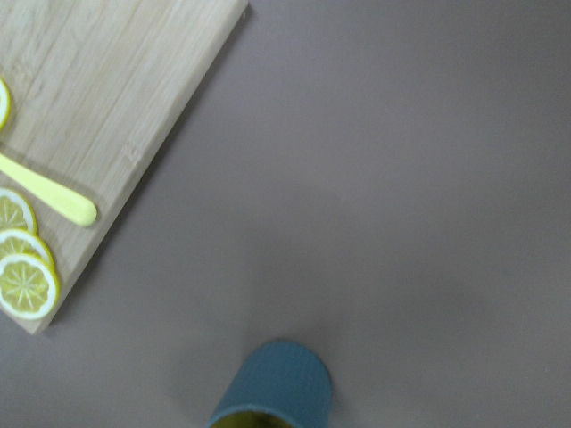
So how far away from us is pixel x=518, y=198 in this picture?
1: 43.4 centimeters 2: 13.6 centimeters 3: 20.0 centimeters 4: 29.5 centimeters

4

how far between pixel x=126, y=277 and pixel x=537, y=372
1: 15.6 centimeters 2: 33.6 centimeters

2

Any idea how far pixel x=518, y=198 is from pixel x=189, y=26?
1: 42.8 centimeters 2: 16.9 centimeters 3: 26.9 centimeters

3

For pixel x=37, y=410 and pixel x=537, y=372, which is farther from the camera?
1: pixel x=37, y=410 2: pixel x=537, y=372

1

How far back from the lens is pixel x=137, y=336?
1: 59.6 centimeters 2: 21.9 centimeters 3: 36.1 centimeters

3

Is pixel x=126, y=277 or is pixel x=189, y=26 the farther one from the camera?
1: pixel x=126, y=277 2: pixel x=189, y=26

1

